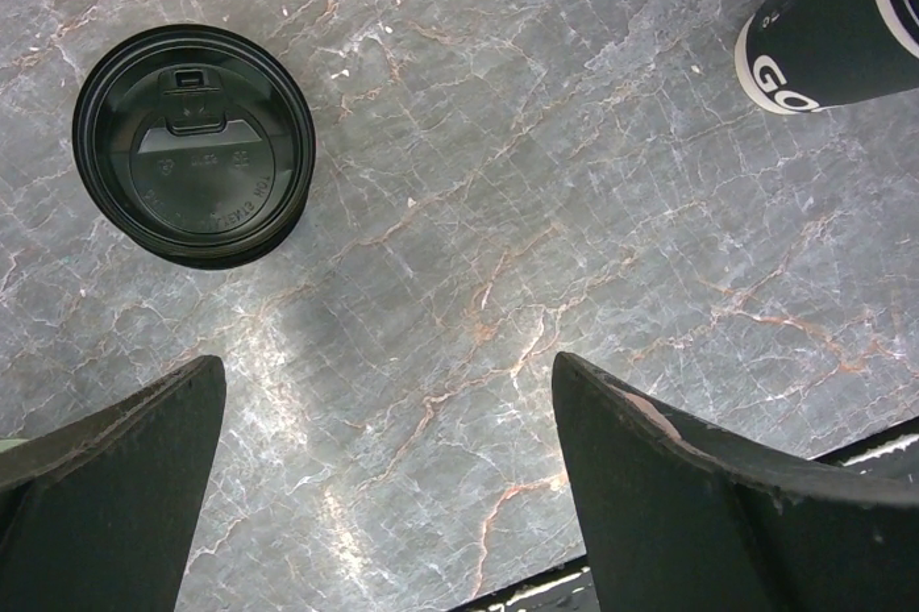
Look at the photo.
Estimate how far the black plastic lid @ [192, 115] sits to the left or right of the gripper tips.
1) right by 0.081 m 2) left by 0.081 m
2) left by 0.081 m

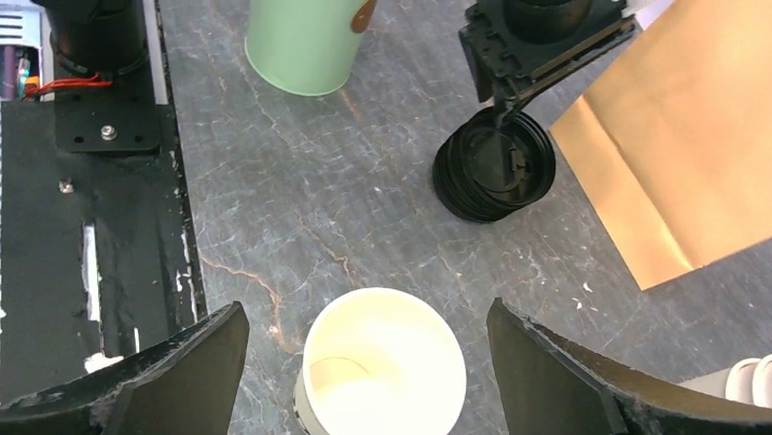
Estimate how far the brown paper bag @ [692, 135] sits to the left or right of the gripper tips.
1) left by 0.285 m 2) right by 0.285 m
2) right by 0.285 m

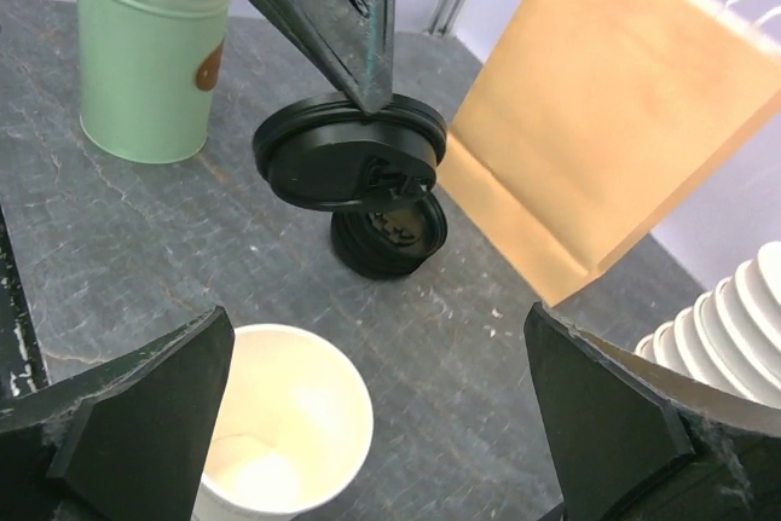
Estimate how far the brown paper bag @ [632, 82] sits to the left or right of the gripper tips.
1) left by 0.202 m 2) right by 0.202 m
2) right by 0.202 m

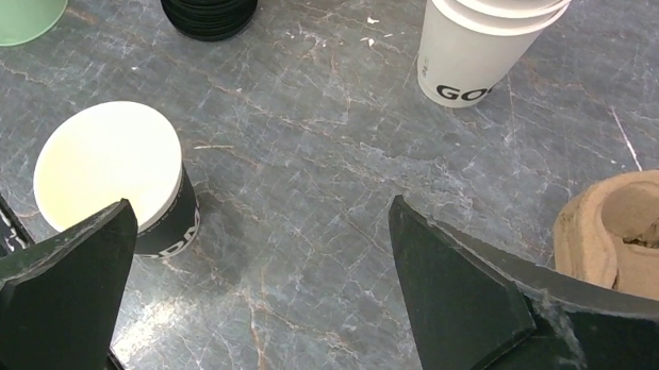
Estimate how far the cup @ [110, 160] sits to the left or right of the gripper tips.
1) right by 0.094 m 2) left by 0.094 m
2) left by 0.094 m

